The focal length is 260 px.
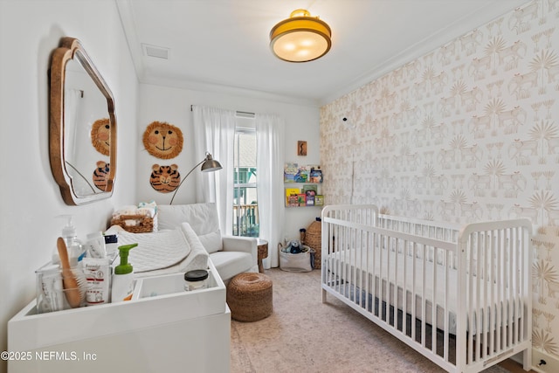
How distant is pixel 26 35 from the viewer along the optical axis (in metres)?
0.68

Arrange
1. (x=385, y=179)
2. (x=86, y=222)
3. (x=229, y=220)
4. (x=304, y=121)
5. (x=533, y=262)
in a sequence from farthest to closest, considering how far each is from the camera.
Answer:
(x=304, y=121), (x=229, y=220), (x=385, y=179), (x=533, y=262), (x=86, y=222)

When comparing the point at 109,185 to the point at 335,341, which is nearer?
the point at 109,185

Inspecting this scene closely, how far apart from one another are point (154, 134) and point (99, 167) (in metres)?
1.92

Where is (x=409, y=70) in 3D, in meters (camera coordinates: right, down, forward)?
(1.27, -1.13, 2.52)

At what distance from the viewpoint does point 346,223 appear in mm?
2262

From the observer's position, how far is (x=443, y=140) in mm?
2197

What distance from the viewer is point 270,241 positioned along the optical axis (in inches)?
141

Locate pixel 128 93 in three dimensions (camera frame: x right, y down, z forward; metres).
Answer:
(-1.36, -0.84, 2.33)

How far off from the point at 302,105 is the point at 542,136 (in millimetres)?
2794

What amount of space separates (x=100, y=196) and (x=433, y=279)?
1861 mm

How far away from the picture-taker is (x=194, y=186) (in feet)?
10.7

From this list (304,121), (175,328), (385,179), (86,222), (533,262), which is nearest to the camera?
(175,328)

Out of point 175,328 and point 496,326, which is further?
point 496,326

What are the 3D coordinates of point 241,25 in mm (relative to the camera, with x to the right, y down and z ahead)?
(-309, -1305, 2094)

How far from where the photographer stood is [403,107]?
8.46ft

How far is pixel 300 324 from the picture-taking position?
2148 millimetres

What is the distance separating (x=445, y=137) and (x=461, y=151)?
7.7 inches

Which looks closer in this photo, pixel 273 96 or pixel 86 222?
pixel 86 222

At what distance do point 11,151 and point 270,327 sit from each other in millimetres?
2025

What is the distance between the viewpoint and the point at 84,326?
634mm

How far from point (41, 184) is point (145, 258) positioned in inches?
17.7

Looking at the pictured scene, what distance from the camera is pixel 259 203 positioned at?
3592 mm
